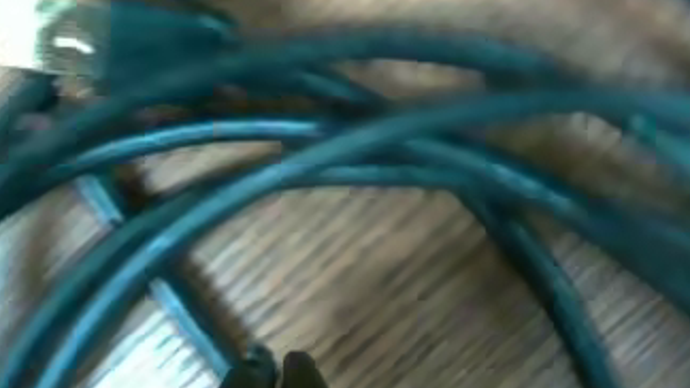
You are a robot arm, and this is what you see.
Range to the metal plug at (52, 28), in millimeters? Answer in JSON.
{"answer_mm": 92}
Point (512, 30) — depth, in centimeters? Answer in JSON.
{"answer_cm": 12.0}
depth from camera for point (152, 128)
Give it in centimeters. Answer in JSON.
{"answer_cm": 11.0}
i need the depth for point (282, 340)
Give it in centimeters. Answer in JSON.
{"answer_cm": 11.8}
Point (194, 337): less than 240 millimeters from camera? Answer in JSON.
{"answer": true}
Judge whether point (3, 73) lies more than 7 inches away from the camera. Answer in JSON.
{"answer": false}
